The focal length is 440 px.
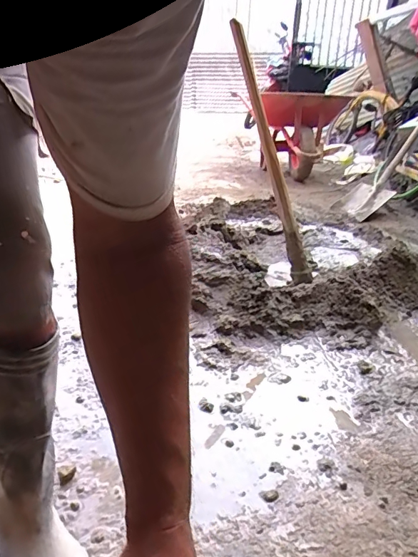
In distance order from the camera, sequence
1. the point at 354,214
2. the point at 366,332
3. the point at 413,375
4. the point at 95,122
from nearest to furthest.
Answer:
the point at 95,122
the point at 413,375
the point at 366,332
the point at 354,214

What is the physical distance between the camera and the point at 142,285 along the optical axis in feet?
1.167

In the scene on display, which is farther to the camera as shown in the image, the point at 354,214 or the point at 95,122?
the point at 354,214

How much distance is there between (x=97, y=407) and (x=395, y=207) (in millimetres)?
1992

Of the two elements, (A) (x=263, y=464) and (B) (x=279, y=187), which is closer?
(A) (x=263, y=464)

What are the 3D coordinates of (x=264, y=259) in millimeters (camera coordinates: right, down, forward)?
(216, -74, 1734)

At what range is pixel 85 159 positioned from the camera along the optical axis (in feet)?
0.965

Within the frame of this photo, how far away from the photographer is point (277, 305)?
1.262m

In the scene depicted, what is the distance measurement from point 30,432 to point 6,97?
378 millimetres

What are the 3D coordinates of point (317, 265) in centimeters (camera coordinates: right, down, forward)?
(38.5, -4.7, 157.8)

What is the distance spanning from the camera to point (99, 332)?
14.63 inches

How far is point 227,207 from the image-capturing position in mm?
1952

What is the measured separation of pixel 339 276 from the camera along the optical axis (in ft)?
4.285

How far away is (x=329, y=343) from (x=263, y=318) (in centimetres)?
18.8

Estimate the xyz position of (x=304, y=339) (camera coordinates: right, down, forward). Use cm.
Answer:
(25.4, 16.3, 118.2)

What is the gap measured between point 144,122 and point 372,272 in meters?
1.235

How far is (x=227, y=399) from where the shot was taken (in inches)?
38.06

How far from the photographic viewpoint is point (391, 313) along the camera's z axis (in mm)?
1318

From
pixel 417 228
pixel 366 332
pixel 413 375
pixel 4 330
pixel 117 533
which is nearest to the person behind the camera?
pixel 4 330

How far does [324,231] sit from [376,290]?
0.511m

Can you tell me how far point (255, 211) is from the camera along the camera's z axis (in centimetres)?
195.2

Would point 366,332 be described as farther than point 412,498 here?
Yes

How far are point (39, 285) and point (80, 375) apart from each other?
23.25 inches
